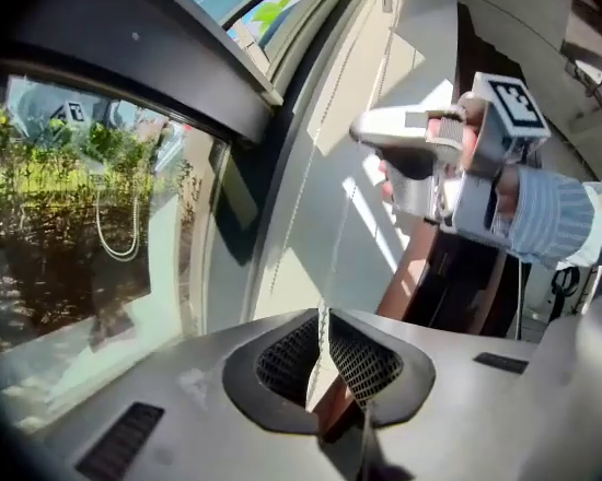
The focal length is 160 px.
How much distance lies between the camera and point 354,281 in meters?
0.279

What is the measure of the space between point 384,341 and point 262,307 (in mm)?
345

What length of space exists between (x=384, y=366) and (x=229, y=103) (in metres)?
0.294

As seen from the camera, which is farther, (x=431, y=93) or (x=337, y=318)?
(x=431, y=93)

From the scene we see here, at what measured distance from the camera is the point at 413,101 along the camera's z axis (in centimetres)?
18.5

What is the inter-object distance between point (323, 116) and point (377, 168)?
137mm

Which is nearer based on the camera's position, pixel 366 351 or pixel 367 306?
pixel 366 351

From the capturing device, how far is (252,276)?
34.0cm

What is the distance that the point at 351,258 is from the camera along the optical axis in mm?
274

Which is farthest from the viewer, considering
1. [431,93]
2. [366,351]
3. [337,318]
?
[431,93]

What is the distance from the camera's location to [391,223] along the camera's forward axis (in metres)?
0.240

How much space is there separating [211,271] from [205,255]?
0.040 metres

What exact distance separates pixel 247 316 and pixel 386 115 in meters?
0.447

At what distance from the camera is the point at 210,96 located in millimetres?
145

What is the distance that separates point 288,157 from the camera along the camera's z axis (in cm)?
28.1

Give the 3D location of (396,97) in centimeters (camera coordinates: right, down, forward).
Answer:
(15.7, -24.6, 19.4)

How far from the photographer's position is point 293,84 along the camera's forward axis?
22.1 centimetres

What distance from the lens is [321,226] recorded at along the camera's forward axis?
0.932ft

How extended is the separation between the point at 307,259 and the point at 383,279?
0.141 m

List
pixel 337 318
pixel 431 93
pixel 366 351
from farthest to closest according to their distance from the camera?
pixel 431 93, pixel 337 318, pixel 366 351

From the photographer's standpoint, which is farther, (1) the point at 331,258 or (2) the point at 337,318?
(1) the point at 331,258

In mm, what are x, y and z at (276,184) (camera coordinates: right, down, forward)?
(-45, -100, 286)

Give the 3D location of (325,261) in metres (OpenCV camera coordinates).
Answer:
(0.044, 0.039, 0.292)
